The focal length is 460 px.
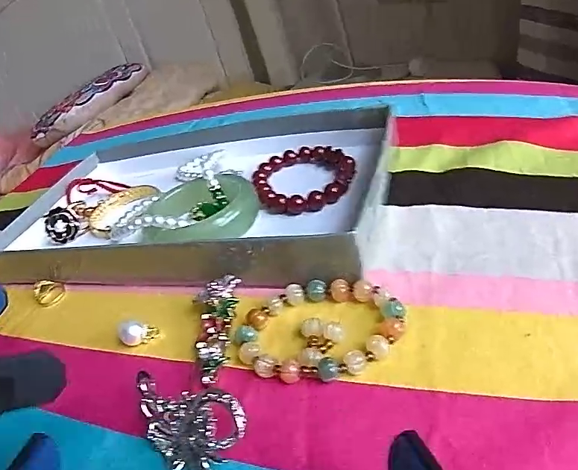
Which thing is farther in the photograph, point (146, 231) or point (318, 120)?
point (318, 120)

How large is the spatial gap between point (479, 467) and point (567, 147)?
10.36 inches

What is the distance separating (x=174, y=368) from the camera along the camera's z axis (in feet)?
0.654

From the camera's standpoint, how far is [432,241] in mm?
235

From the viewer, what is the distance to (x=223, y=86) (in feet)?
4.198

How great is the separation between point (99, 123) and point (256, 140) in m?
0.819

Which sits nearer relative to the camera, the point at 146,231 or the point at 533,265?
the point at 533,265

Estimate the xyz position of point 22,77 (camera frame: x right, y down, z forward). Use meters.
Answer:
(-0.991, -0.662, 1.496)

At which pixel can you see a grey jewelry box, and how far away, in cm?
(192, 262), 23.6 cm

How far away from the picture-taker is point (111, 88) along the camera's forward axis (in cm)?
110.1

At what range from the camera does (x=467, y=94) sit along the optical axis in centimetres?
41.5

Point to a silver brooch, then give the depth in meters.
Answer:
(195,430), 0.163 meters

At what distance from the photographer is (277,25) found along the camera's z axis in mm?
1140

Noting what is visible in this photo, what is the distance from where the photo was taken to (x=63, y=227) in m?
0.327

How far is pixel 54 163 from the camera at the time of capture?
1.916ft

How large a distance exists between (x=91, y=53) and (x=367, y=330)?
1497mm

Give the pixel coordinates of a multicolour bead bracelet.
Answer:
[322,330]

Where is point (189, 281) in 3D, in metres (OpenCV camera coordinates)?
(-0.054, 0.025, 0.246)

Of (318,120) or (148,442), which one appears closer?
(148,442)
